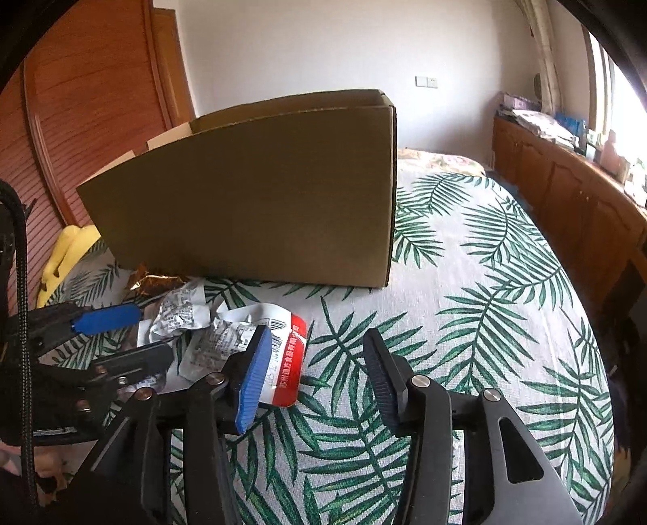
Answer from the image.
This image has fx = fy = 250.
1. How far from the spot at (241, 314) is the red-edged packet at pixel (283, 363) (cm)? Digits only.
4.5
2. At what distance from the camera does the red-edged packet at pixel (283, 363) appear (cm)? Digits only.
12.8
3. Which of the spot at (241, 314) or the spot at (231, 264) is the shorter distance from the camera?
spot at (241, 314)
4. From the camera, how far is the spot at (246, 463) (cm)? Digits only.
9.6
5. Camera distance of the spot at (449, 196) (cm)? Digits only.
26.4
6. Is the spot at (350, 371) farther from the camera than the spot at (306, 280)? Answer yes or no.
no
7. Where along the depth axis is the spot at (472, 87), counting from the camera (cm)? Digits only.
122.8
8. how far apart the spot at (350, 371) and the spot at (246, 463)
I need it in cm. Digits only.
7.9
